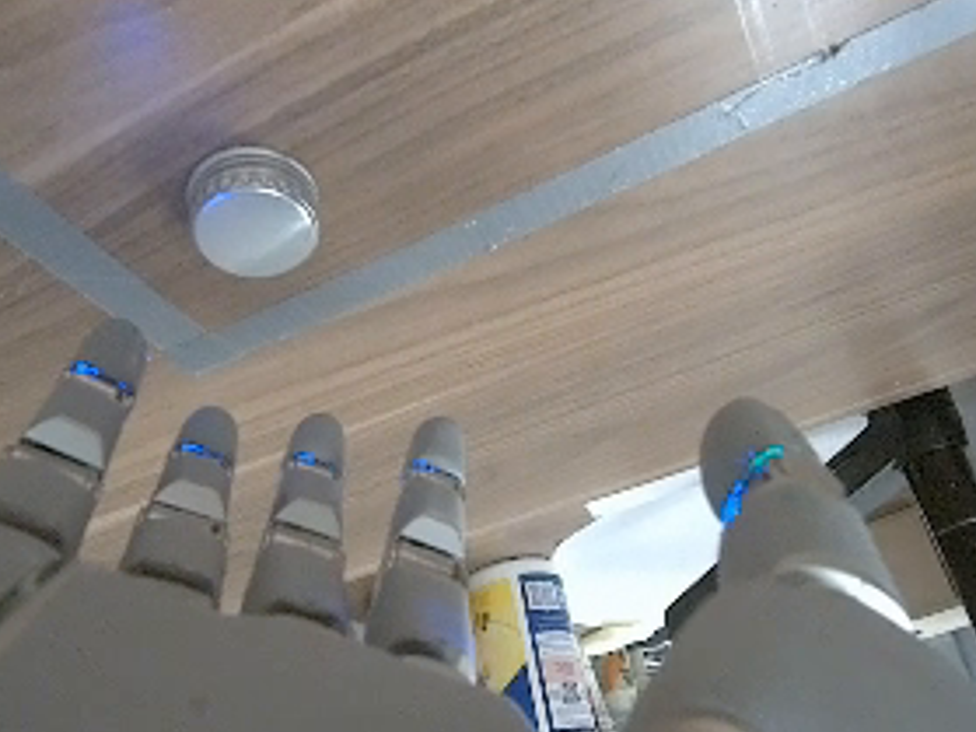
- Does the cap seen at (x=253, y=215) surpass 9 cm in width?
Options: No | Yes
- No
